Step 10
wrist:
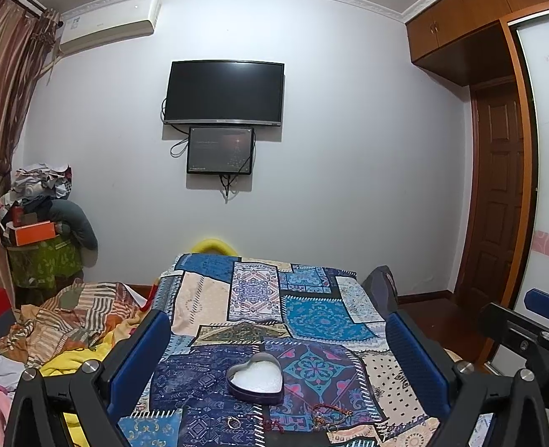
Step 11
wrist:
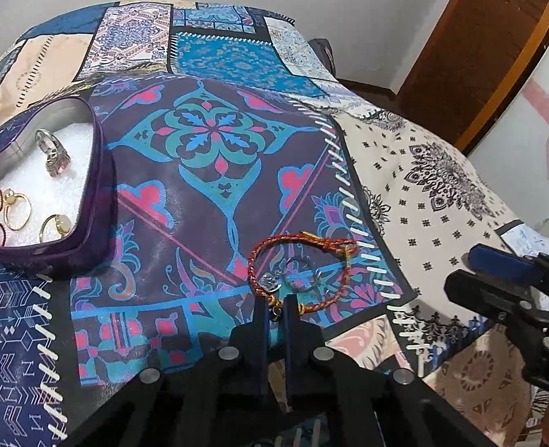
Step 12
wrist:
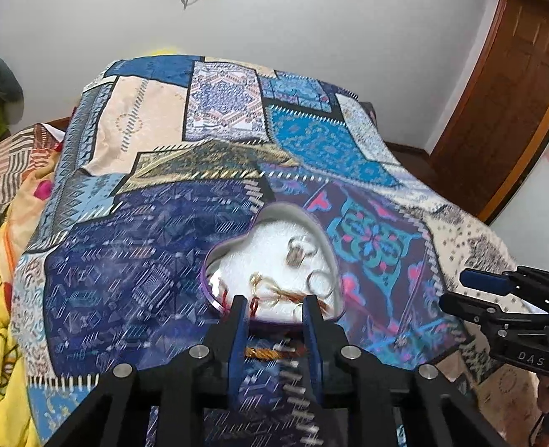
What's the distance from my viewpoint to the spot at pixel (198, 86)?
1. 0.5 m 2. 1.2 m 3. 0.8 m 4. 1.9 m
1.
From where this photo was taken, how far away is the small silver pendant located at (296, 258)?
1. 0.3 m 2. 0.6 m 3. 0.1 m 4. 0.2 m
4.
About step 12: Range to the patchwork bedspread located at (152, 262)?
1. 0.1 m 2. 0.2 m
2.
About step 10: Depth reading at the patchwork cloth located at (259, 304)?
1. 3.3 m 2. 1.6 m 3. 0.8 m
3.
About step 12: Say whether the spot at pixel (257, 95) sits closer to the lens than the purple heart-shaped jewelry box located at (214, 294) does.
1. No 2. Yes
1.
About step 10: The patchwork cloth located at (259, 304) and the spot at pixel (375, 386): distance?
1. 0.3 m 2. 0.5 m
2.
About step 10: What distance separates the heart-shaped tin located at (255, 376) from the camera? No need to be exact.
0.4 m
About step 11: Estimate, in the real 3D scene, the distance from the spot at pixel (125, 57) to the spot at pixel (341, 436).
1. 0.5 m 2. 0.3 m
1.
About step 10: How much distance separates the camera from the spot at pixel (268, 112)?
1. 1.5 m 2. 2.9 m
1.
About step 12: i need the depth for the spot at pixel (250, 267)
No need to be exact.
0.2 m
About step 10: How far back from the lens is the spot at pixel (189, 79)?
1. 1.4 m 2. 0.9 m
1.
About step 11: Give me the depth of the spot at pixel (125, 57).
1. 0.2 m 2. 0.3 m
2.
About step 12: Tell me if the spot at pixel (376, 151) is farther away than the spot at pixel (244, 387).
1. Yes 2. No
1.
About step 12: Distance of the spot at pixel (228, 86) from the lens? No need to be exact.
0.5 m
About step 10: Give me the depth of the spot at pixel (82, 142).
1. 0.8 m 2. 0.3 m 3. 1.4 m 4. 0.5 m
3.
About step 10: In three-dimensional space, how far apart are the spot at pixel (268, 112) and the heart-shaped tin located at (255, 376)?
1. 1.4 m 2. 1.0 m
1.
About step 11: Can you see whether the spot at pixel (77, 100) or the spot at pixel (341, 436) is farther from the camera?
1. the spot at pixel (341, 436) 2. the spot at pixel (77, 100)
2.
